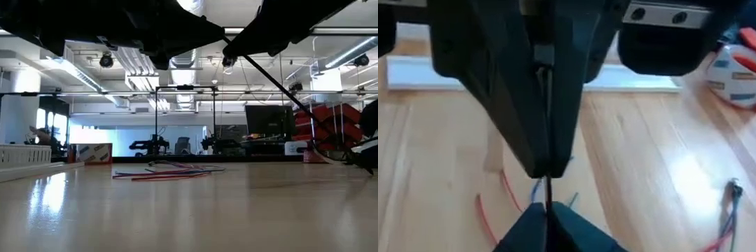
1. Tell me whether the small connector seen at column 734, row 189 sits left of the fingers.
no
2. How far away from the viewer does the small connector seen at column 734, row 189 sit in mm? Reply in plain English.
The camera is 360 mm from the small connector seen at column 734, row 189.
